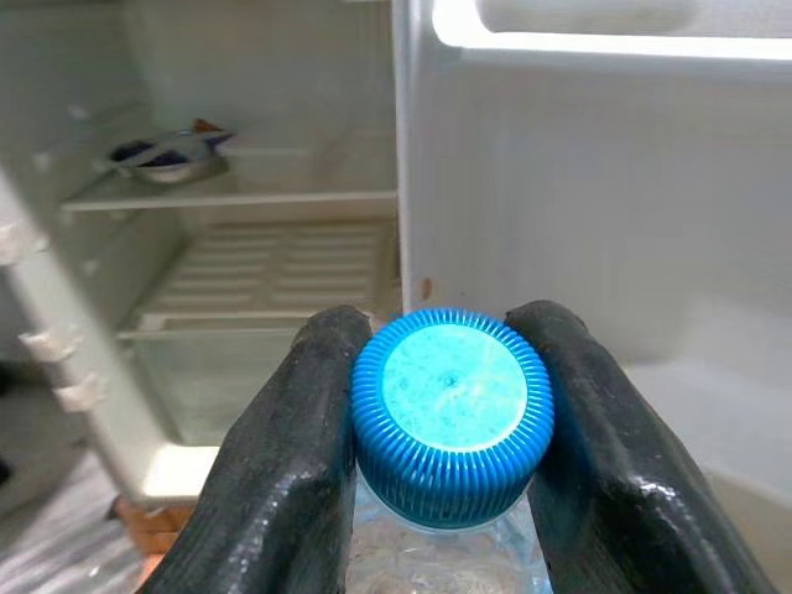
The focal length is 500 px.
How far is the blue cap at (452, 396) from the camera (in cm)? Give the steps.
Actual span: about 3.3 cm
Opposite edges: (452, 309), (452, 529)
Apparent span = 529 - 309 = 220 px
Distance = focal length * actual span / apparent span = 500 * 3.3 / 220 = 7.5 cm
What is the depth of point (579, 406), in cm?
6.6
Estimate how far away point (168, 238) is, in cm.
80.5
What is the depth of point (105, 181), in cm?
60.9
